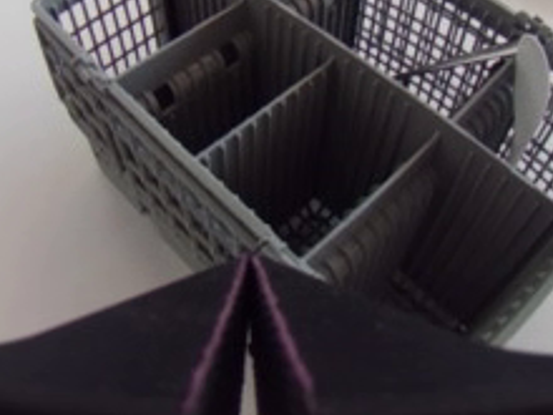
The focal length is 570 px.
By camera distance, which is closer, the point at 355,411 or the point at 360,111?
the point at 355,411

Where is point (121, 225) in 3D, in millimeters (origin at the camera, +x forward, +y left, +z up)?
(299, 83, -11)

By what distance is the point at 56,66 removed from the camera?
229mm

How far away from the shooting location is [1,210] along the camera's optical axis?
300 mm

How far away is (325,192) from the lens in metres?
0.257

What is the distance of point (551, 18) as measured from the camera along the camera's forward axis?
395 mm

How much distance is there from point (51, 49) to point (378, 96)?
0.136 m

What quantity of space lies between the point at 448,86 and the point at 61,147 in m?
0.222

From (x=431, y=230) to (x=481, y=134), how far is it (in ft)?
0.139

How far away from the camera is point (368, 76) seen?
7.79 inches

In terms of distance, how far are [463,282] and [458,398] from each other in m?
0.184

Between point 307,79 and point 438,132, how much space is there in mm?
51

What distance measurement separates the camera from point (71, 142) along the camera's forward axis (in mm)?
326

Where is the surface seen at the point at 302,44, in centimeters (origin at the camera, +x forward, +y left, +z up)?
(21.2, -1.0, 6.2)

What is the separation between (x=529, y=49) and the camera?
0.205 m

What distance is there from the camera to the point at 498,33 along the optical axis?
0.737 feet

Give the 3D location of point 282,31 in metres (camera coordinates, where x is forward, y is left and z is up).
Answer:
(0.217, -0.003, 0.069)

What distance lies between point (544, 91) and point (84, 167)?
245 mm

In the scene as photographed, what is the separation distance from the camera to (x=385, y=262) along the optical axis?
21.4 centimetres
